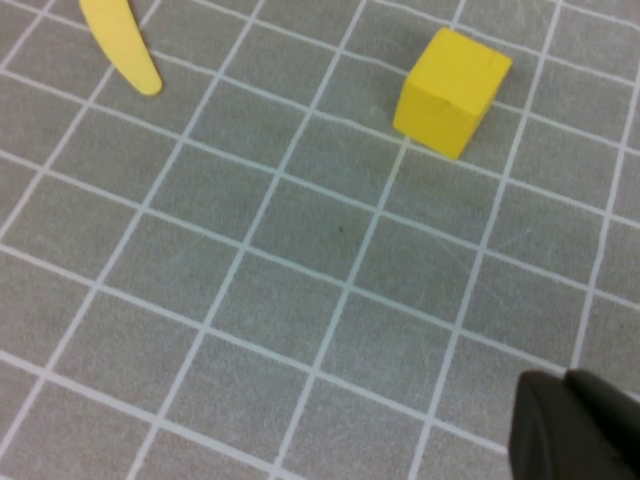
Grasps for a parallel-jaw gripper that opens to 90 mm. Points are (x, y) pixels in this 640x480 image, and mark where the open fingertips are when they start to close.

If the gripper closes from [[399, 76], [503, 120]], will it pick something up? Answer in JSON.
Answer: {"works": true}

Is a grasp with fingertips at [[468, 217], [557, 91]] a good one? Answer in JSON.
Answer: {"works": false, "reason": "misses"}

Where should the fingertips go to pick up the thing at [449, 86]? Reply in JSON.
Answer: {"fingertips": [[390, 80], [500, 135]]}

